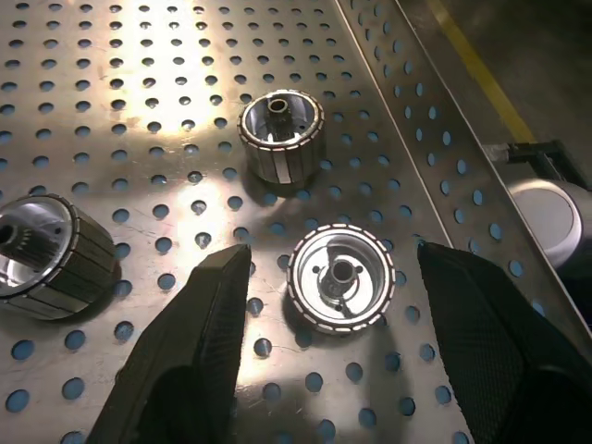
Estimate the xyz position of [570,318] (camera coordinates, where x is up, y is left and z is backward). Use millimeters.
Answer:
(-30, -87, -113)

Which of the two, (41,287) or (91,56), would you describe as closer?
(41,287)

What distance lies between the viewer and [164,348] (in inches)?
2.52

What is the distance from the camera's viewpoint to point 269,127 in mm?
151

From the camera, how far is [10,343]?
0.115 m

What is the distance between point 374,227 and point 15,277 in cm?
12.8

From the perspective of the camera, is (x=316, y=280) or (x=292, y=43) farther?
(x=292, y=43)

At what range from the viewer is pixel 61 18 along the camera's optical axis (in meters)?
0.187

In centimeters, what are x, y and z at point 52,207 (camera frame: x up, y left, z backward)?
(0.5, 7.9, -11.6)

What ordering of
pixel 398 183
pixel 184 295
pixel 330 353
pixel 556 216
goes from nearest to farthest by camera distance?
pixel 184 295, pixel 330 353, pixel 398 183, pixel 556 216

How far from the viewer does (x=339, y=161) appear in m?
0.169

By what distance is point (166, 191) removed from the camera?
0.151 meters

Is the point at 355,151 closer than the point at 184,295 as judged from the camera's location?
No

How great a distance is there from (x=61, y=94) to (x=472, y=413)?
0.652ft

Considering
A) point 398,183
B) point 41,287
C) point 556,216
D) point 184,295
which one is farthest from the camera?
point 556,216

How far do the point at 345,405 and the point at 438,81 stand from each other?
13.8cm

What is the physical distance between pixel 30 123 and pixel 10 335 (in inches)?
3.66

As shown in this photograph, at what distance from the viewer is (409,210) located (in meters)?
0.162

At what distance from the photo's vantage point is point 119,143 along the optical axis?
15.8 cm

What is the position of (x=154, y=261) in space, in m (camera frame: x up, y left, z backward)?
(-0.014, 0.053, -0.136)

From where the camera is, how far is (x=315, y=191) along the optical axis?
0.522ft

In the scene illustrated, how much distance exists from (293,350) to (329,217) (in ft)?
0.185

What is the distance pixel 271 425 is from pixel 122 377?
0.225ft
